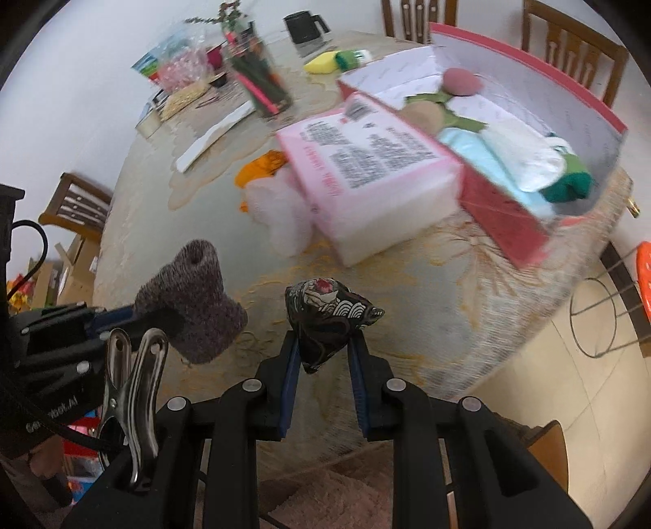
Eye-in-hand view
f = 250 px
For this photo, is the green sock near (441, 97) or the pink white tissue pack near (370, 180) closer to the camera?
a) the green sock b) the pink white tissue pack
b

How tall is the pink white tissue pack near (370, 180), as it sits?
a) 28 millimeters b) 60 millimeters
b

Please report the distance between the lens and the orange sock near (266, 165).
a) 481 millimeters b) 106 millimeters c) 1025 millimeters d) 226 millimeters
d

